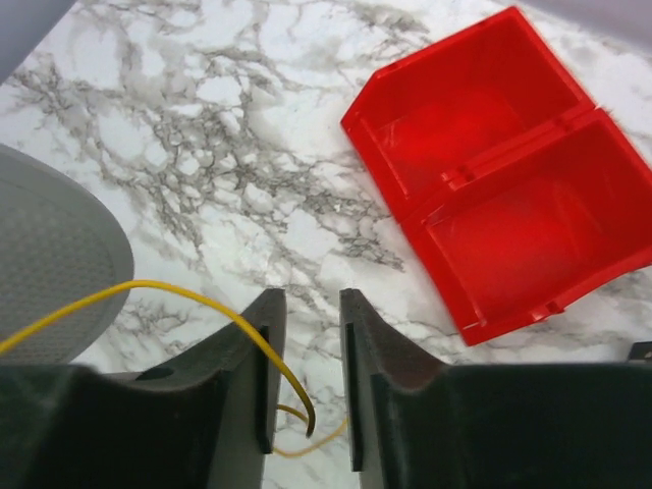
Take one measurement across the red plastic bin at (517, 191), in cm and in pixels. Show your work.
Physical size ≈ 23.8 cm
Opposite edges: (437, 43), (580, 296)
Apparent size = √((580 − 437)² + (296 − 43)²) = 291 px
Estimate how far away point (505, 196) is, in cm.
38.3
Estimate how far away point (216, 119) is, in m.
0.451
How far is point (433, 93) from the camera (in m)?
0.402
